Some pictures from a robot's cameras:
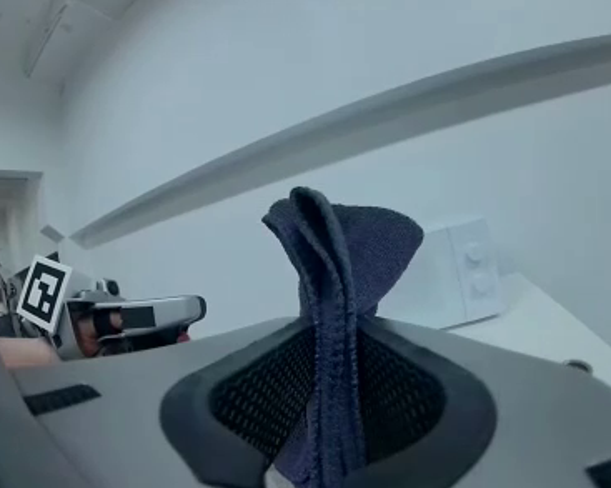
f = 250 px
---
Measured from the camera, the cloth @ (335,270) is 101 mm away.
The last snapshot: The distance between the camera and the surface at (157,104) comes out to 1215 mm.
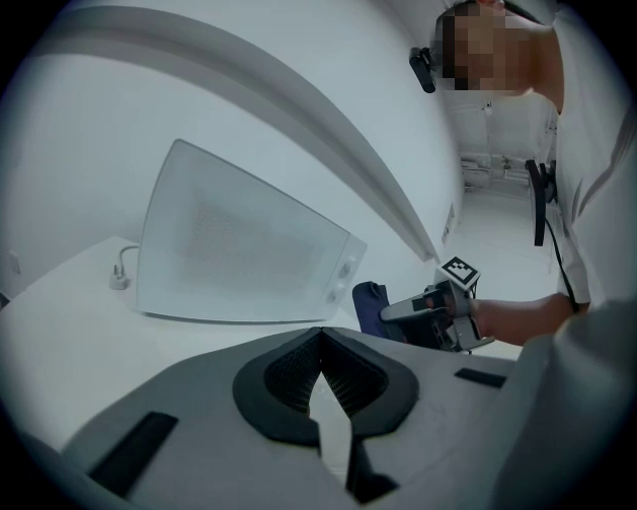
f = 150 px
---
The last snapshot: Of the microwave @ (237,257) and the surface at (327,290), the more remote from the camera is the surface at (327,290).
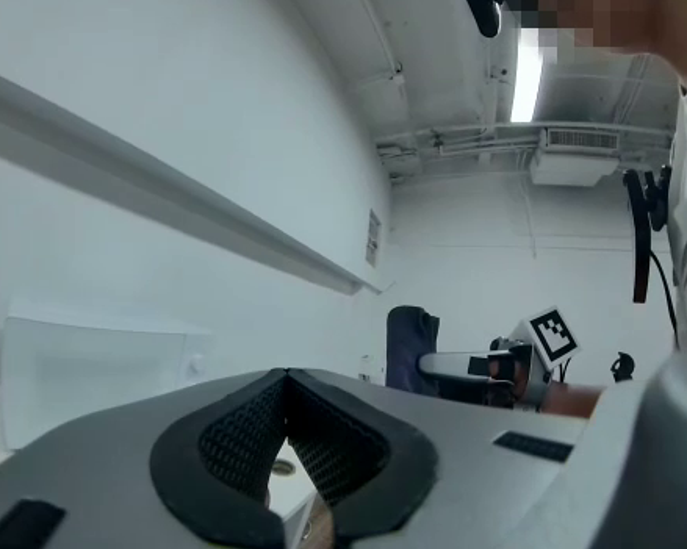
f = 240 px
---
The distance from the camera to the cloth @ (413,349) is 282 mm.
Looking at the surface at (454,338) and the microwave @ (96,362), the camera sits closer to the microwave @ (96,362).
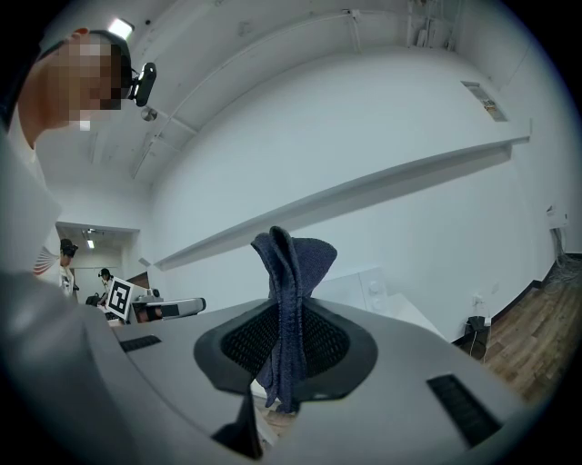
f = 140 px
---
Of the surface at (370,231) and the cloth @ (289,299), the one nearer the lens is the cloth @ (289,299).
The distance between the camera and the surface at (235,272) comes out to 1243 mm.
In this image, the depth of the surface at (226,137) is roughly 1223 mm.
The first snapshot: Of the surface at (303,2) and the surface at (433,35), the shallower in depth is the surface at (433,35).
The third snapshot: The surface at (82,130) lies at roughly 338 mm from the camera.
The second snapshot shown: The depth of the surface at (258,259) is 242 mm.
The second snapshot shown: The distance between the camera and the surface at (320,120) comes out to 568 mm.
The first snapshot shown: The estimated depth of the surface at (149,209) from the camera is 1601 mm.
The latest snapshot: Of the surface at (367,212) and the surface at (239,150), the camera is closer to the surface at (367,212).
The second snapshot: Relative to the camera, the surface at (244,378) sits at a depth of 47 mm.
